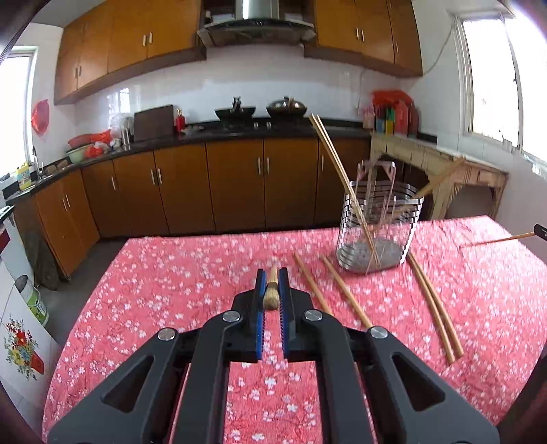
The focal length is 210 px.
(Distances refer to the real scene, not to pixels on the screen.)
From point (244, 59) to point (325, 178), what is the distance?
124.4 cm

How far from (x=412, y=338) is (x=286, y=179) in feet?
4.184

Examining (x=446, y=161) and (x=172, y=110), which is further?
(x=172, y=110)

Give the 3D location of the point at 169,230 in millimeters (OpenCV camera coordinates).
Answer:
(-782, 66, 1456)

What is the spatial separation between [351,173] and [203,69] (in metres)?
1.501

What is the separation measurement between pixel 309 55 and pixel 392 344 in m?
1.992

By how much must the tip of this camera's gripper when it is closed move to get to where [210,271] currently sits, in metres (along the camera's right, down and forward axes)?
(-0.101, 0.045, 0.193)

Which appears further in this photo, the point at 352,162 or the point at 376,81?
the point at 376,81

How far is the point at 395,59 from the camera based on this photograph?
117.1 centimetres

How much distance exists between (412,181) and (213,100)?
1.760 m

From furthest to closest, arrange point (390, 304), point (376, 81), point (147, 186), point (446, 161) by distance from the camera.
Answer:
point (376, 81), point (147, 186), point (446, 161), point (390, 304)

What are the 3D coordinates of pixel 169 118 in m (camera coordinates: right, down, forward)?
(-0.890, -0.890, 1.497)

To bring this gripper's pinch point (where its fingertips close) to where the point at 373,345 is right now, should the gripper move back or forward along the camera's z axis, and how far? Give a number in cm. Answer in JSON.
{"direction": "back", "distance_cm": 7.8}

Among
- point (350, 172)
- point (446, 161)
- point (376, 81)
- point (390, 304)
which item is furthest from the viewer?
point (376, 81)

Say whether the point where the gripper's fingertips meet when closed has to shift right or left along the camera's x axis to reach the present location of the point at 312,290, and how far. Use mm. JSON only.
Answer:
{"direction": "right", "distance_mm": 57}

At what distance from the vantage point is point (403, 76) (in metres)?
1.437

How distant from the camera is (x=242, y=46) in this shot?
1.333 meters

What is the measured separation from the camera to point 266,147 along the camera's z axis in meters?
1.273

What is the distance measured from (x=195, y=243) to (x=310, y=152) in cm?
112.9

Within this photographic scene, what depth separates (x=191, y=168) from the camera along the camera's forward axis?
126.7 cm

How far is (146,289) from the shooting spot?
0.895ft

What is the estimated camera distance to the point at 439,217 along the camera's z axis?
0.742m

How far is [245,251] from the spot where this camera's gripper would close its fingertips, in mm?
247

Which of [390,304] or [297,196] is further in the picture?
[297,196]

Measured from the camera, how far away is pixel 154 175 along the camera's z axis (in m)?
1.245

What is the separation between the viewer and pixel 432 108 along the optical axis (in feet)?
4.160

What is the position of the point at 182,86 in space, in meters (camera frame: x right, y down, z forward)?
(-0.792, -1.177, 1.433)
